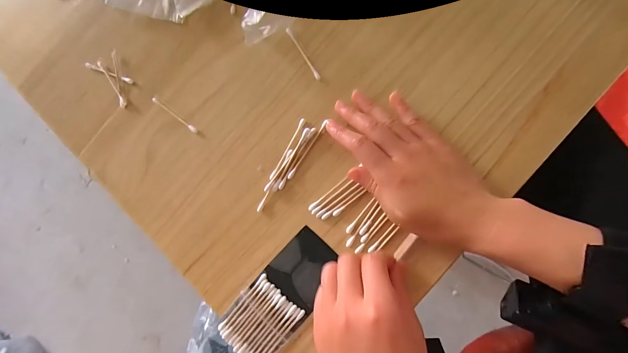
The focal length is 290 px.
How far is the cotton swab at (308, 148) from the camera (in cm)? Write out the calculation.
Edge pixels: (327, 119), (287, 179)
Physical size: about 7.3 cm
Size in the image = sqrt((327 - 287)^2 + (179 - 119)^2) = 72 px
Distance from the camera = focal length * physical size / size in the image = 290 * 7.3 / 72 = 29.4 cm
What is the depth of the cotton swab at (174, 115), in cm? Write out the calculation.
Edge pixels: (152, 97), (198, 133)
Physical size: about 6.5 cm
Size in the image = sqrt((198 - 152)^2 + (133 - 97)^2) = 58 px
Distance from the camera = focal length * physical size / size in the image = 290 * 6.5 / 58 = 32.5 cm
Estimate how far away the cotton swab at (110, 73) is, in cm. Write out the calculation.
Edge pixels: (84, 63), (135, 83)
Physical size: about 6.7 cm
Size in the image = sqrt((135 - 84)^2 + (83 - 63)^2) = 55 px
Distance from the camera = focal length * physical size / size in the image = 290 * 6.7 / 55 = 35.3 cm
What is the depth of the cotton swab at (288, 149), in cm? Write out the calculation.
Edge pixels: (303, 118), (271, 180)
Physical size: about 7.2 cm
Size in the image = sqrt((303 - 271)^2 + (180 - 118)^2) = 70 px
Distance from the camera = focal length * physical size / size in the image = 290 * 7.2 / 70 = 29.8 cm
